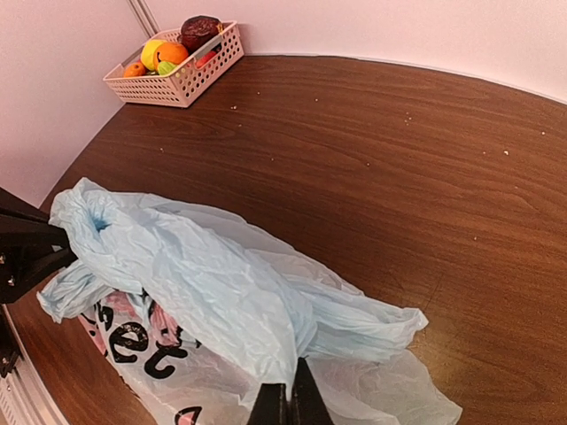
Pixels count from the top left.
Check the distance from my fingertips to the plastic bag at x=260, y=303.
1.2 in

